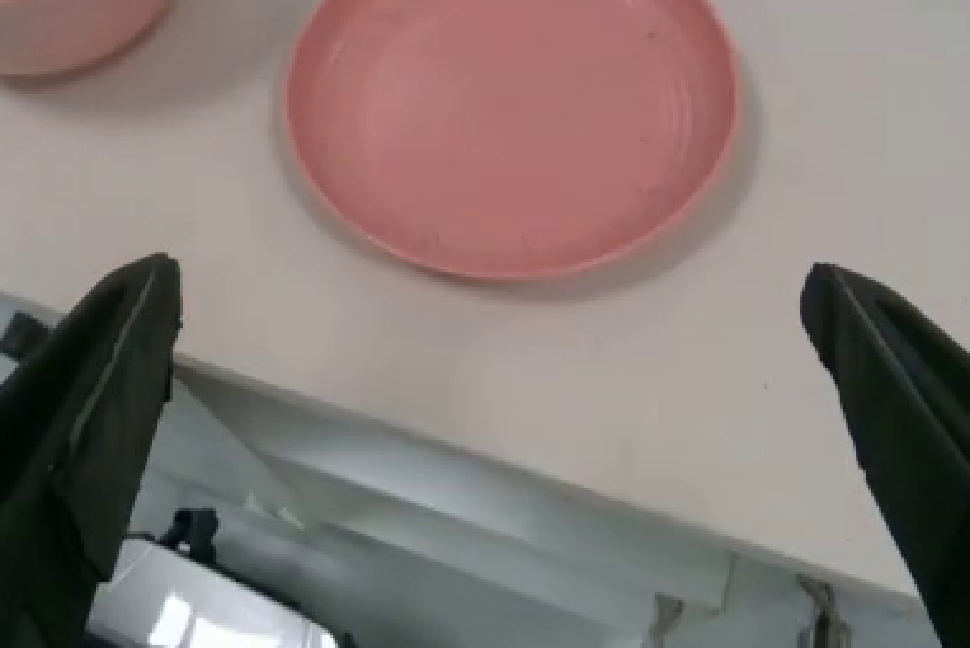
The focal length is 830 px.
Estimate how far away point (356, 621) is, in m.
0.98
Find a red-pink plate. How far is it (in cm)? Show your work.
Location: (516, 74)
Edge pixels: (288, 99), (737, 99)
Apparent size = 737 - 288 = 449 px
Physical size ≈ 18.1 cm
Distance from the camera = focal length × physical size / apparent size = 830 × 18.1 / 449 = 33.5 cm
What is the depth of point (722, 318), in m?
0.31
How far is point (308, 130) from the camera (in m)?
0.34
